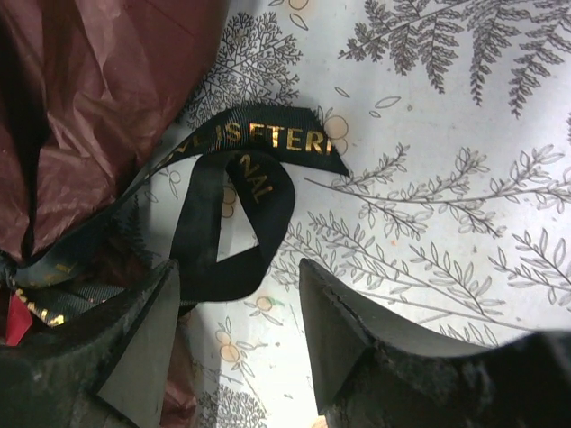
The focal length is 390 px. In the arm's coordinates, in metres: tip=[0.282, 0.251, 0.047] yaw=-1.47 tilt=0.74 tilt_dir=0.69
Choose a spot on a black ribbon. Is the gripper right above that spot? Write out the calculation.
Black ribbon: pixel (254, 137)
Going straight down, the gripper lands at: (262, 250)
Offset right in the image ~ -0.010 m
Offset up in the image ~ 0.047 m
Image right, in the arm's axes = (cos(yaw), sin(yaw)) = (cos(-1.47), sin(-1.47)) = (0.101, -0.995)
Image up, in the arm's axes = (-sin(yaw), cos(yaw)) = (0.995, 0.101)
Move = offset right * image right + offset up * image up = -0.010 * (0.101, -0.995) + 0.047 * (0.995, 0.101) = (0.046, 0.015) m
Target = tip + move = (0.282, 0.251) + (0.046, 0.015) = (0.328, 0.266) m
Distance to move = sqrt(0.046**2 + 0.015**2) = 0.048 m
Lined up (within 0.02 m)? 0.048 >= 0.02, so no
